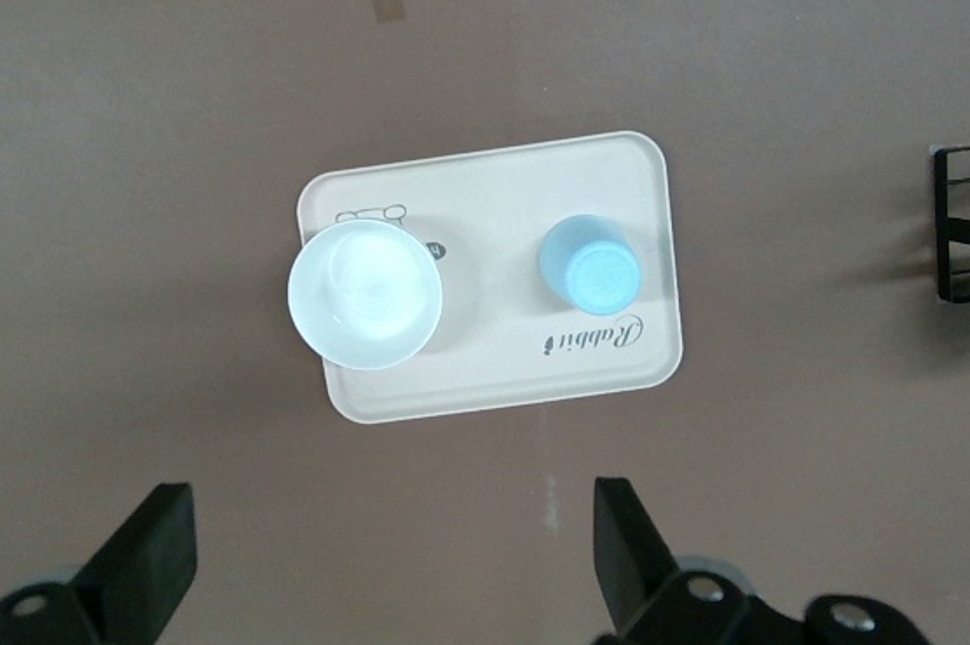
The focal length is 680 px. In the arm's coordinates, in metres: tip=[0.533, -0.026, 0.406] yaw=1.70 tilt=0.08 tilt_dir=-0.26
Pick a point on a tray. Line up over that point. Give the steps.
Tray: at (506, 347)
Going straight down, the gripper lands at: (442, 232)
Offset right in the picture ≈ 0.053 m
Offset up in the picture ≈ -0.102 m
Picture right, in the arm's axes = (cos(yaw), sin(yaw)) = (cos(1.70), sin(1.70)) = (-0.129, 0.992)
Picture up, in the arm's axes = (-sin(yaw), cos(yaw)) = (-0.992, -0.129)
Move = offset right × picture right + offset up × picture up = 0.053 × (-0.129, 0.992) + (-0.102) × (-0.992, -0.129) = (0.094, 0.066) m
Goal = tip + move = (0.533, -0.026) + (0.094, 0.066) = (0.627, 0.040) m
Length of the move = √(0.094² + 0.066²) = 0.115 m
Already lined up (within 0.02 m)? 0.115 ≥ 0.02, so no
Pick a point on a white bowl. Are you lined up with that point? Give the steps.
White bowl: at (367, 283)
Going straight down, the gripper lands at: (442, 232)
Offset right in the picture ≈ -0.062 m
Offset up in the picture ≈ -0.038 m
Picture right, in the arm's axes = (cos(yaw), sin(yaw)) = (cos(1.70), sin(1.70)) = (-0.129, 0.992)
Picture up, in the arm's axes = (-sin(yaw), cos(yaw)) = (-0.992, -0.129)
Move = offset right × picture right + offset up × picture up = -0.062 × (-0.129, 0.992) + (-0.038) × (-0.992, -0.129) = (0.046, -0.057) m
Goal = tip + move = (0.533, -0.026) + (0.046, -0.057) = (0.579, -0.083) m
Length of the move = √(0.046² + (-0.057)²) = 0.073 m
Lined up (within 0.02 m)? 0.073 ≥ 0.02, so no
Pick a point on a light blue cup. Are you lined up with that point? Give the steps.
Light blue cup: at (587, 260)
Going straight down, the gripper lands at: (442, 232)
Offset right in the picture ≈ 0.105 m
Offset up in the picture ≈ -0.009 m
Picture right, in the arm's axes = (cos(yaw), sin(yaw)) = (cos(1.70), sin(1.70)) = (-0.129, 0.992)
Picture up, in the arm's axes = (-sin(yaw), cos(yaw)) = (-0.992, -0.129)
Move = offset right × picture right + offset up × picture up = 0.105 × (-0.129, 0.992) + (-0.009) × (-0.992, -0.129) = (-0.005, 0.105) m
Goal = tip + move = (0.533, -0.026) + (-0.005, 0.105) = (0.528, 0.079) m
Length of the move = √((-0.005)² + 0.105²) = 0.105 m
Lined up (within 0.02 m)? 0.105 ≥ 0.02, so no
